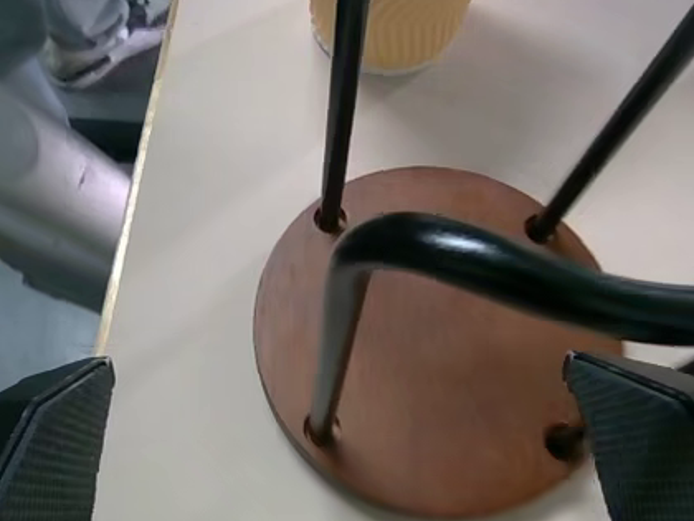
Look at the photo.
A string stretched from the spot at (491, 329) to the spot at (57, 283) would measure 12.3 inches.
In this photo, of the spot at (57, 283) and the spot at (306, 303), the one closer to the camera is the spot at (306, 303).
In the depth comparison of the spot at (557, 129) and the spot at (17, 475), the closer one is the spot at (17, 475).
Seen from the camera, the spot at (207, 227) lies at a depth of 8.2 inches.
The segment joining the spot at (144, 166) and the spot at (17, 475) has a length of 6.6 inches.
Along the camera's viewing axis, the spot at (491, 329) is 7.8 inches out.
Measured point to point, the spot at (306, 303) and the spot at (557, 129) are 4.3 inches apart.
